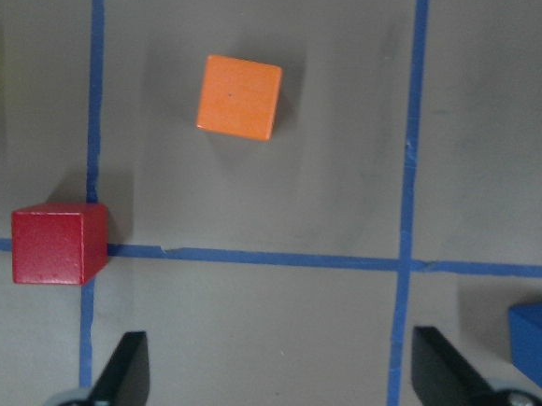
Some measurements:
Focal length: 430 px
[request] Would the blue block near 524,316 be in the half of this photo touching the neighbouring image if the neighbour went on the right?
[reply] yes
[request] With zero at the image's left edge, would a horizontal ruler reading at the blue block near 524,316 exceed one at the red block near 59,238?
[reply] yes
